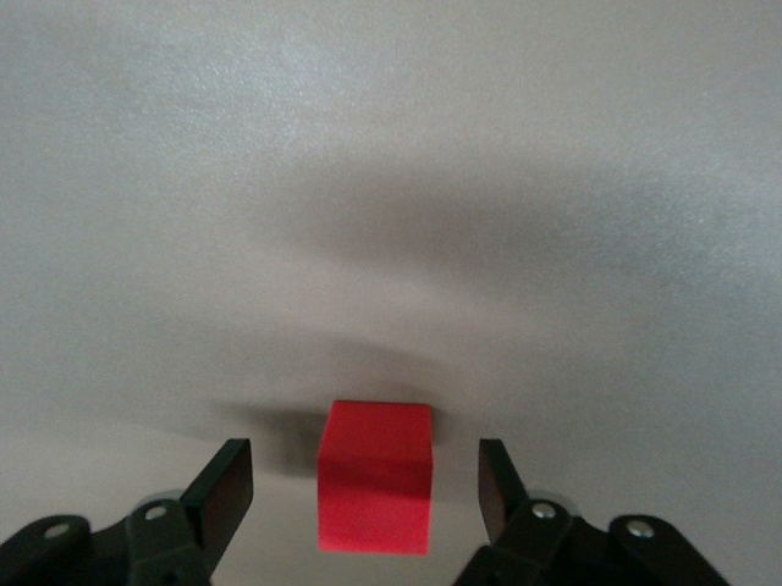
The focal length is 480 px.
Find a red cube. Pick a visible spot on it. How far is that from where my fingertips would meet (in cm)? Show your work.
Where the fingertips would meet: pixel (364, 477), depth ≈ 16.4 cm
Red cube: pixel (375, 444), depth ≈ 14.2 cm
Forward = object depth − fingertip depth = 14.2 − 16.4 = -2.2 cm
Right of the fingertips ≈ 0.5 cm
Down from the fingertips ≈ -1.8 cm
Straight-line distance = √(forward² + right² + down²) = √((-2.2)² + 0.5² + (-1.8)²) = 2.9 cm
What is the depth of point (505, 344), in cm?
15.1
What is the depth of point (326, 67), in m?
0.132
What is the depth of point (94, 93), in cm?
13.6
